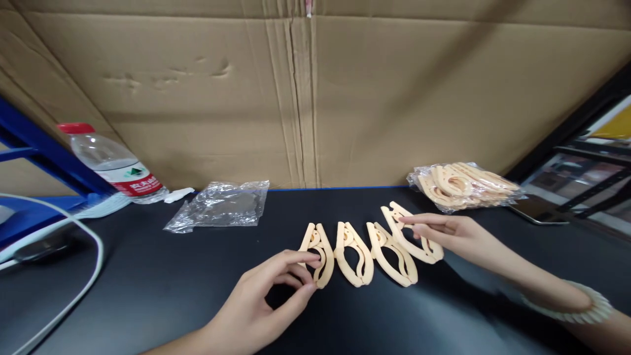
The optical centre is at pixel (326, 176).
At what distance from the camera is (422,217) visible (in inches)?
10.04

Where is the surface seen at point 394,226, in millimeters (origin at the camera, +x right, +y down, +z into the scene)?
(122, 118, 280)

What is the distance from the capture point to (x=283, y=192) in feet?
1.469

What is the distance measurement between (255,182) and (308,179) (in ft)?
0.479

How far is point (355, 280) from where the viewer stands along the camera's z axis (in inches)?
8.78

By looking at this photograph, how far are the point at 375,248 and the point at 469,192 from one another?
9.96 inches

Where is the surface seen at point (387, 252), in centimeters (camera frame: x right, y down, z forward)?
(10.3, 17.3, 26.9)

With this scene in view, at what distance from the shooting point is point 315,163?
1.316ft

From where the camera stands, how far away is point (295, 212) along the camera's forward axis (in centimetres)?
34.3

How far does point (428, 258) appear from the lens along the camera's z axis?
23.2 cm

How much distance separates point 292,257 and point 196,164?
16.02 inches

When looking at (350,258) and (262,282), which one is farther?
(350,258)

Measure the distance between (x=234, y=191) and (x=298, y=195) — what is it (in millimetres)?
164

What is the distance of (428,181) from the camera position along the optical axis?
1.353ft

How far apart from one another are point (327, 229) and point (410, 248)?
0.477 feet

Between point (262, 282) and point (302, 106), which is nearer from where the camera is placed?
point (262, 282)

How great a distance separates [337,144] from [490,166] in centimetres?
48.9

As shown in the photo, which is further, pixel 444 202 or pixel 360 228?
pixel 444 202

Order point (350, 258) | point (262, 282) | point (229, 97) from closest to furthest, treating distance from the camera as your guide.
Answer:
point (262, 282) < point (350, 258) < point (229, 97)

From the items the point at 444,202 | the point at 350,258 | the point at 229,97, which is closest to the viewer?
the point at 350,258

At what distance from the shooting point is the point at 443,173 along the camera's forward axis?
0.385 metres

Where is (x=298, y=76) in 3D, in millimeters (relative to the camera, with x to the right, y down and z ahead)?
(-53, -245, 288)

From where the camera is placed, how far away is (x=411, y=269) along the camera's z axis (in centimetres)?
24.1
